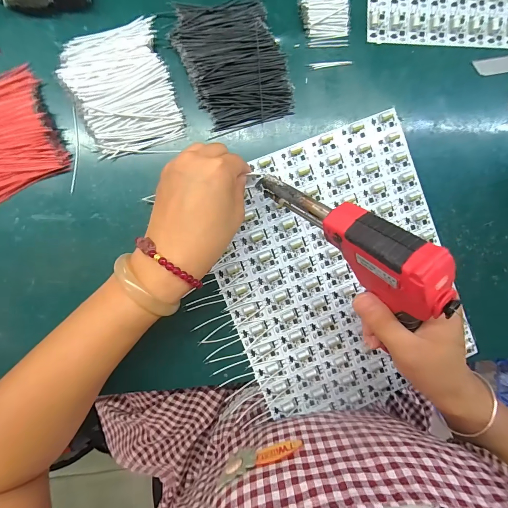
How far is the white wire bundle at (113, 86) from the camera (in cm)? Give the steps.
Edges: (103, 31), (139, 153)
Actual size ≈ 12.1 cm
Apparent size = √((139 − 103)² + (153 − 31)²) = 127 px
Focal length ≈ 300 px
Depth = focal length × actual size / apparent size = 300 × 12.1 / 127 = 28.6 cm
